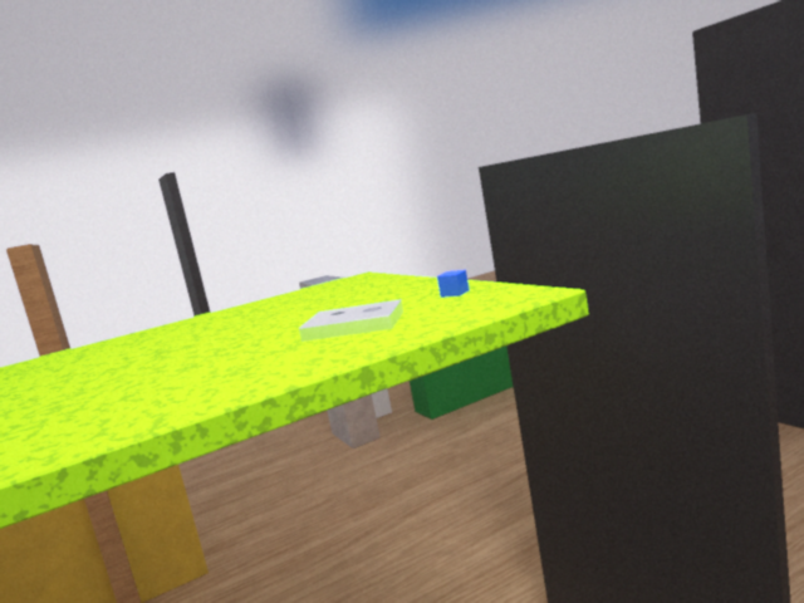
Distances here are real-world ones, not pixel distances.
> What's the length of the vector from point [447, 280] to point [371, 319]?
5.7 inches
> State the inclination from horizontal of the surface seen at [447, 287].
90°
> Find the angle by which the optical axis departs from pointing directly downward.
79°
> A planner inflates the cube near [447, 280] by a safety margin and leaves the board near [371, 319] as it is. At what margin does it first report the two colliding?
2.6 inches
